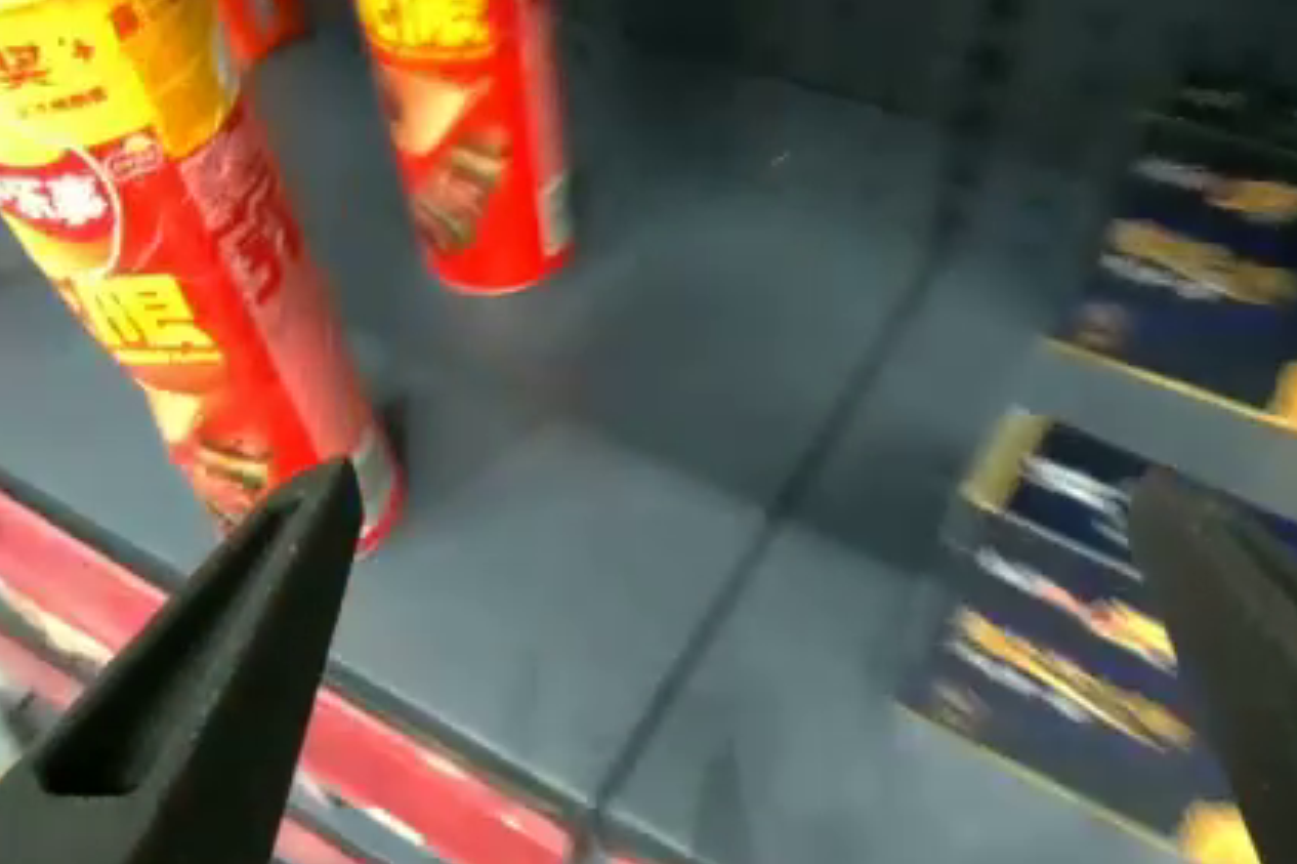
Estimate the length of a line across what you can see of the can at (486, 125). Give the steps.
Physical size ≈ 6.4 cm
Edge pixels: (391, 137), (559, 117)
Size in the image = √((559 − 391)² + (137 − 117)²) = 169 px
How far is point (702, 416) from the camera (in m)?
0.397
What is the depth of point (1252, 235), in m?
0.336
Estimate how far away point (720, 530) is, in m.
0.365
